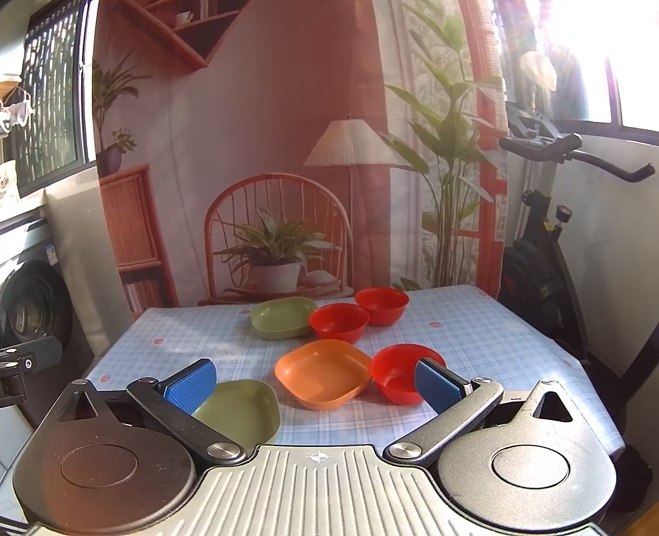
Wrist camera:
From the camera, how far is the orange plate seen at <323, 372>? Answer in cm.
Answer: I'd estimate 51.6 centimetres.
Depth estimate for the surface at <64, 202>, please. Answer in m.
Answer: Looks like 1.138 metres.
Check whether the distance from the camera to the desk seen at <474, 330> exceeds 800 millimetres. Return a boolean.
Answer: False
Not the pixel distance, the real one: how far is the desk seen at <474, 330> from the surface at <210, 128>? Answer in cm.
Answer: Looks like 78.8 centimetres.
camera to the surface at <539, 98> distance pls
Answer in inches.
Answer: 28.2 inches.
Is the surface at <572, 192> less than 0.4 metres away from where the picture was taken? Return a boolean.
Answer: False
